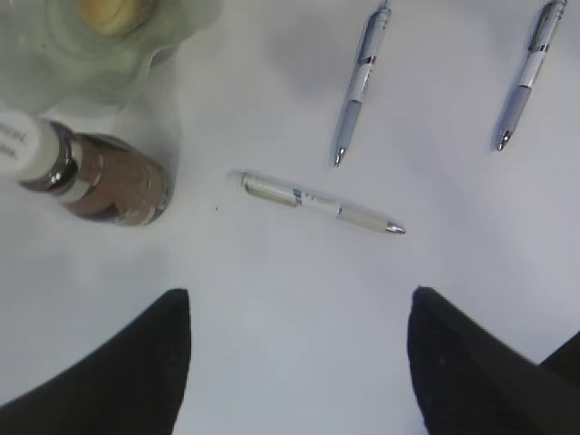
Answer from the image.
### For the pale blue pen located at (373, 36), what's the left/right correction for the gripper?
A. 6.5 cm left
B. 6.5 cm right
B

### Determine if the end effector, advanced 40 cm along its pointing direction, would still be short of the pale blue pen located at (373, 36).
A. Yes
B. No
B

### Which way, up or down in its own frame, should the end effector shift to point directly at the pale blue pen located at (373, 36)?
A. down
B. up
B

